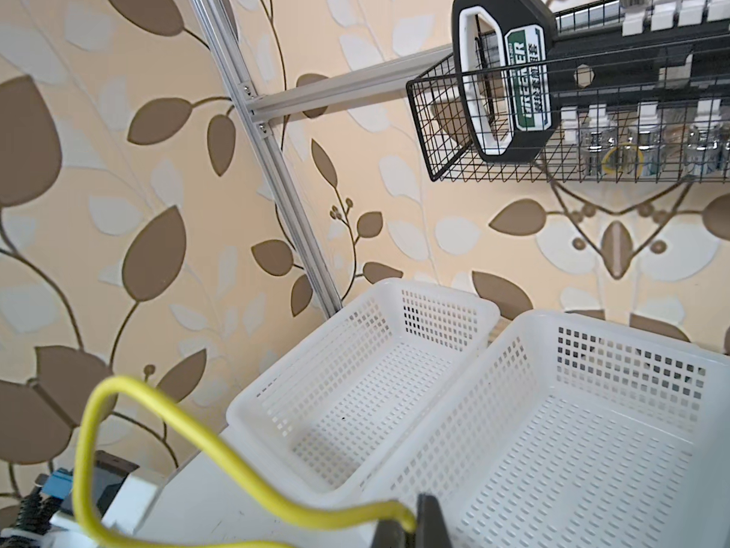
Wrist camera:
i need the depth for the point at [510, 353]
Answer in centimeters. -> 50.2 cm
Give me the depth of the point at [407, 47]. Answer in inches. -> 20.7 in
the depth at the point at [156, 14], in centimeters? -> 67.4 cm
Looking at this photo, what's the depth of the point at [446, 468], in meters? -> 0.442 m
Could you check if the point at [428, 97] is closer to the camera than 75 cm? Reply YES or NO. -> YES
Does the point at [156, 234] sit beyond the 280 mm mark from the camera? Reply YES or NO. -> YES
